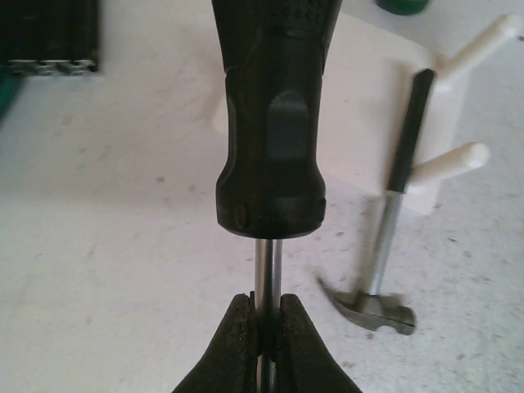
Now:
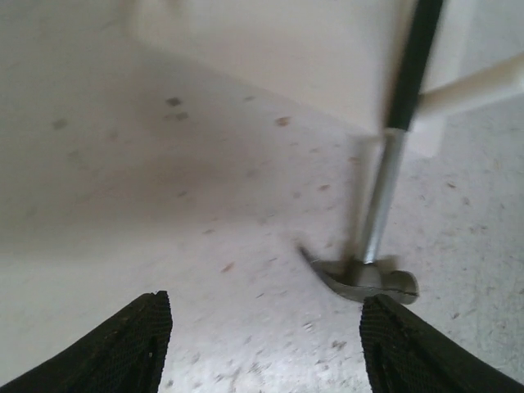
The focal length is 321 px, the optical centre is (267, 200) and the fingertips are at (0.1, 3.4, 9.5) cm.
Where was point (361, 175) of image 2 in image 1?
[369, 226]
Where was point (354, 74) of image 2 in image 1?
[364, 150]
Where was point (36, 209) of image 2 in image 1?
[139, 233]
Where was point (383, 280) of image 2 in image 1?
[384, 310]
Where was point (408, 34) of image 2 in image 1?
[402, 124]
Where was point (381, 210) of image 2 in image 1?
[382, 253]
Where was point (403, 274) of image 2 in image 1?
[404, 309]
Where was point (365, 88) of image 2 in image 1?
[372, 161]
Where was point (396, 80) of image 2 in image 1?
[394, 156]
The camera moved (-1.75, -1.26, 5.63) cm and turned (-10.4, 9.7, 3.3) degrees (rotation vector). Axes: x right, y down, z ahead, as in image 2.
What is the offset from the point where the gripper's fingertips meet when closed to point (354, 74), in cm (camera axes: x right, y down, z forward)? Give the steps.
Same point in image 1: (364, 150)
Lens distortion: small
Corrected for the turn = (364, 150) rotated by (10.4, -9.7, -3.3) degrees = (305, 87)
Disparity in x = 305 − 354 = -49 px
Pixels from centre = 305 − 267 = 38 px
Depth = (focal length × move right − pixels from centre × move ahead) / disparity = (321 × (-1.75) − 38 × 5.63) / (-49) = (-561.75 − 213.94) / (-49) = -775.69 / (-49) = 15.8 cm
Right of the camera ≈ 4.4 cm
Down from the camera ≈ -6.3 cm
From the fingertips = (right, down, depth) − fingertips = (4.4, -6.3, 15.8) − (0.1, 3.4, 9.5) = (4.3, -9.7, 6.3) cm
Between the fingers? no
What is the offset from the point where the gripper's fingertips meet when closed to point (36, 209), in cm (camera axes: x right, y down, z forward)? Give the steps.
Same point in image 1: (139, 233)
Lens distortion: small, but the shift is too small to rely on once the turn is undone
Depth by eye ≈ 13.2 cm
Right of the camera ≈ -9.7 cm
Down from the camera ≈ 0.4 cm
From the fingertips = (right, down, depth) − fingertips = (-9.7, 0.4, 13.2) − (0.1, 3.4, 9.5) = (-9.8, -3.0, 3.7) cm
Between the fingers? no
